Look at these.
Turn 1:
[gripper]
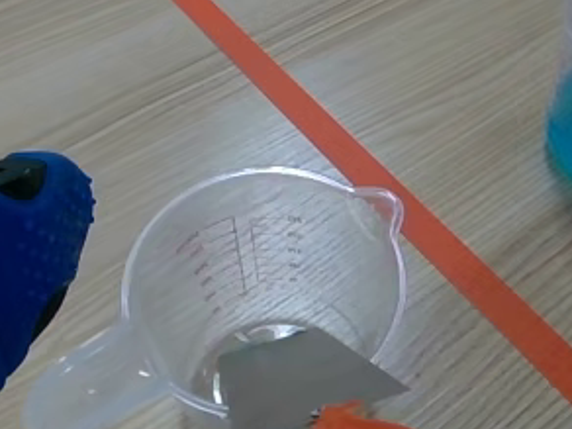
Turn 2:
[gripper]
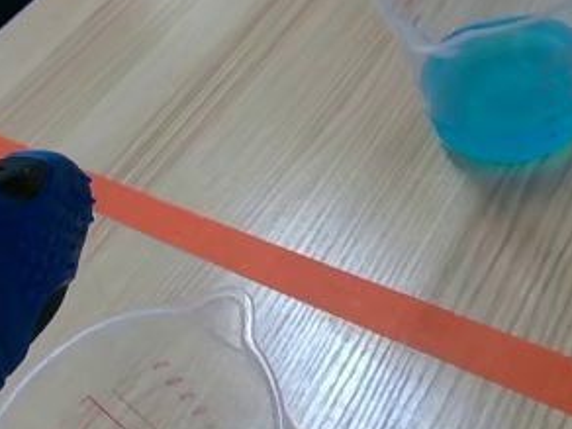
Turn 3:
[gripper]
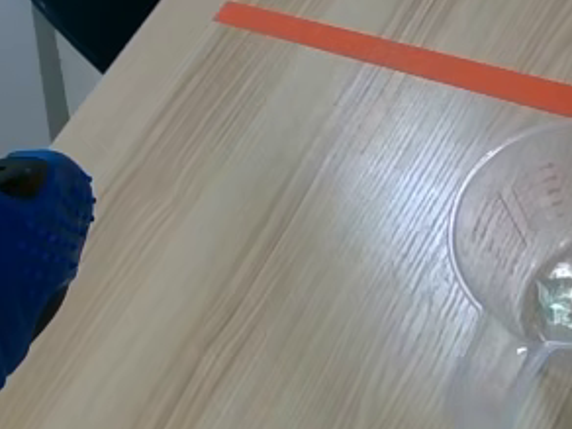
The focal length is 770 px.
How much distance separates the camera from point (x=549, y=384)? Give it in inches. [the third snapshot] roughly 13.5 inches
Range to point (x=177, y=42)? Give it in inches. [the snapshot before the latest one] roughly 18.8 inches
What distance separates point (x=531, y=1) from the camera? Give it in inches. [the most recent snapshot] roughly 17.5 inches
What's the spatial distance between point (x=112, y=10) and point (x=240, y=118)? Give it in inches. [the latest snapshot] roughly 8.2 inches
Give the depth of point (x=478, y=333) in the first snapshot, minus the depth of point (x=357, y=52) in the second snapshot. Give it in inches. -3.0 inches
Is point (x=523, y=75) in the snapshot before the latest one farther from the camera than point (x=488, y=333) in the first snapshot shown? no
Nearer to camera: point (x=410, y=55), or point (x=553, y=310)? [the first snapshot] point (x=553, y=310)
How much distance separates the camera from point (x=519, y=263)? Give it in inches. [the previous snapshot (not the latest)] roughly 11.8 inches
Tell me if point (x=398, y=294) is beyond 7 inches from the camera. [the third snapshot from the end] yes
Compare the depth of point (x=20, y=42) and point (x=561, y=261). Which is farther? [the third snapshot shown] point (x=20, y=42)
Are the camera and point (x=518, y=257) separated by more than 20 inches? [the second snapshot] no
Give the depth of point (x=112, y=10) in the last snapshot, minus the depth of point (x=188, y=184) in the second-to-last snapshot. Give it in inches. 9.7 inches
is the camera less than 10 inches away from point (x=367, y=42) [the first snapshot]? no
